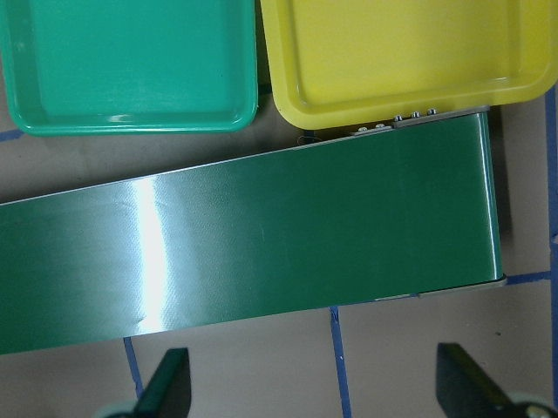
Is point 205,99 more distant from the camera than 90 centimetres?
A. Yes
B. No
B.
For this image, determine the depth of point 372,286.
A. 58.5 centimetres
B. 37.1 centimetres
B.
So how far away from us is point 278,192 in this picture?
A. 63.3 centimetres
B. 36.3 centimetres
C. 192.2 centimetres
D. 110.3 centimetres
B.
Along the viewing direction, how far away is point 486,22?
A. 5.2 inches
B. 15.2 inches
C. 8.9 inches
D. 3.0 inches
B.
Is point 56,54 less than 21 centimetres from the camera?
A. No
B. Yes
A.
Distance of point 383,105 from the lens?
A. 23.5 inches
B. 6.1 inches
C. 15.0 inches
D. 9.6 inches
C.
